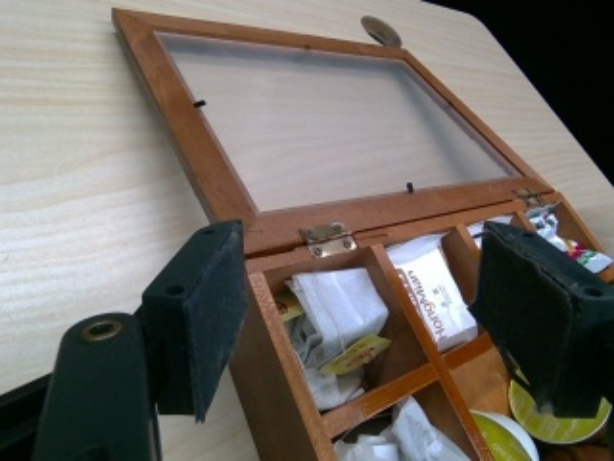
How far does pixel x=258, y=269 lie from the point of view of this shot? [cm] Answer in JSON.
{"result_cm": 15.8}
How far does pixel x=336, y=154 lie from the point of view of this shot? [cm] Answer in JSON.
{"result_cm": 29.3}
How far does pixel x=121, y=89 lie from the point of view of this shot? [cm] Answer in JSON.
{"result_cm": 24.2}
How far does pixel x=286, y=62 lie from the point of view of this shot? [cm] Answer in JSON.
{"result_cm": 32.2}
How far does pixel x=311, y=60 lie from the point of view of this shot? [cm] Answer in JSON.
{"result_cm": 33.3}
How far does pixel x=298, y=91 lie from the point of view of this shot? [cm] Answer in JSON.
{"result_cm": 31.2}
